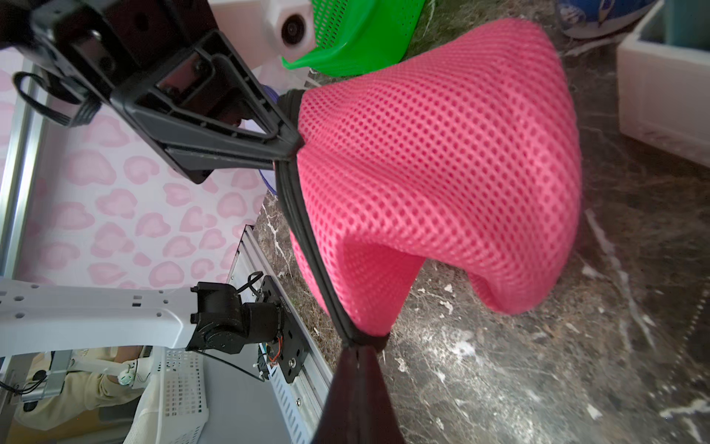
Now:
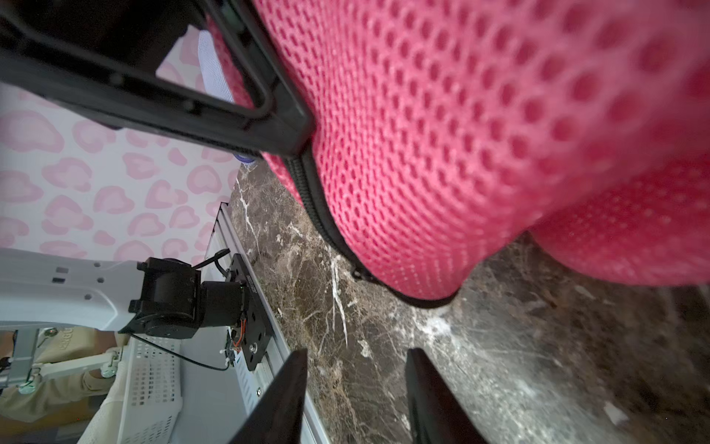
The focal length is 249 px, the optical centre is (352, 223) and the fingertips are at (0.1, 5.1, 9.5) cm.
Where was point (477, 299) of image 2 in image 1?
[495, 329]
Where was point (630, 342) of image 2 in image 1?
[602, 364]
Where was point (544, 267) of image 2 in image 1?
[544, 308]
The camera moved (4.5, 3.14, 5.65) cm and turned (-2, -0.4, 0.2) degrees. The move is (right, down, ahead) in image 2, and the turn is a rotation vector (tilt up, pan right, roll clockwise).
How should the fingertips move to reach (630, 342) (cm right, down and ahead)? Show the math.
Same point in image 1: (602, 364)
Lens distortion: small
Without the rotation = (602, 364) rotated by (2, 0.4, -0.2) degrees = (601, 353)
Disparity in x = 601 - 630 = -29 px
Pixels from centre = 601 - 352 = 249 px
Depth = (focal length * move right - pixels from centre * move ahead) / disparity = (249 * 4.5 - 249 * 5.65) / (-29) = (1120.5 - 1406.85) / (-29) = -286.35 / (-29) = 9.9 cm
Right of the camera ~ 11.1 cm
Down from the camera ~ 4.5 cm
Offset = (right, down, depth) - fingertips = (11.1, 4.5, 9.9) - (0.1, 5.1, 9.5) = (11.0, -0.6, 0.4) cm
If I closed now, would that point be between the fingertips? no
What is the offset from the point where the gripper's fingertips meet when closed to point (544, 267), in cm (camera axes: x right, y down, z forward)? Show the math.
Same point in image 1: (544, 308)
Lens distortion: small, but non-square pixels can throw off triangulation
Estimated depth ~ 13.4 cm
Right of the camera ~ 10.4 cm
Down from the camera ~ 2.2 cm
Offset = (right, down, depth) - fingertips = (10.4, 2.2, 13.4) - (0.1, 5.1, 9.5) = (10.3, -2.9, 3.9) cm
If I closed now, would that point be between the fingertips? no
